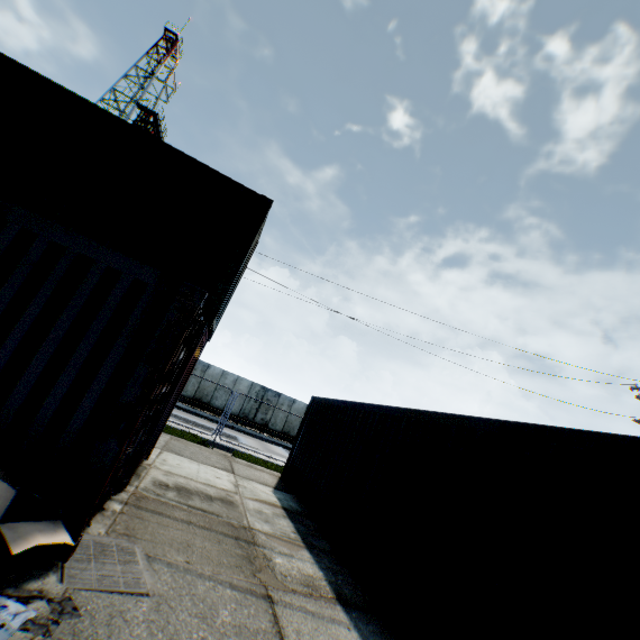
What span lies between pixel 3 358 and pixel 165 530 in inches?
120

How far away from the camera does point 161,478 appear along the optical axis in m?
7.29

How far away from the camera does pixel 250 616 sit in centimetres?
379

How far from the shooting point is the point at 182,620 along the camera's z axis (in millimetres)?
3348

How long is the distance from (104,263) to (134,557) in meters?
3.32

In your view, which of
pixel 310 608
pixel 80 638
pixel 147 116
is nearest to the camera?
pixel 80 638

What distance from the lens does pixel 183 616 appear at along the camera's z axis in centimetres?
340

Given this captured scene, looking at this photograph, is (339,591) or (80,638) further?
(339,591)

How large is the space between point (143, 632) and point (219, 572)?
1.57 m

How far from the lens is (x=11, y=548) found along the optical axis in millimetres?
2711

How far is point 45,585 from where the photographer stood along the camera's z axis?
316 cm

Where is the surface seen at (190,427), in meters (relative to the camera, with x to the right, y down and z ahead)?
(-5.76, 4.86, 16.29)

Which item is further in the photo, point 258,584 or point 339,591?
point 339,591

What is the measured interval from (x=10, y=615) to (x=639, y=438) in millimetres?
5348

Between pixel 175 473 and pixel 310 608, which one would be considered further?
pixel 175 473

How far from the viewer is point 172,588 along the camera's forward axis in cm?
377

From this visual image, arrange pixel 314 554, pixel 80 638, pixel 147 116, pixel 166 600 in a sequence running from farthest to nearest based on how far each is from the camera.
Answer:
1. pixel 147 116
2. pixel 314 554
3. pixel 166 600
4. pixel 80 638

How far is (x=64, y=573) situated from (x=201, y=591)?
1341mm

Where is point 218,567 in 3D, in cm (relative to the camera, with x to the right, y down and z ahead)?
(-128, 315, 458)

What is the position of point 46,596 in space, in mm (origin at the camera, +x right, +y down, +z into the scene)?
(-2241, 2287, 3032)

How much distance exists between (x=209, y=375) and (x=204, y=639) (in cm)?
2593

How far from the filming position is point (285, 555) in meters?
5.80

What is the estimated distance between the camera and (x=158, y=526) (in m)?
5.13
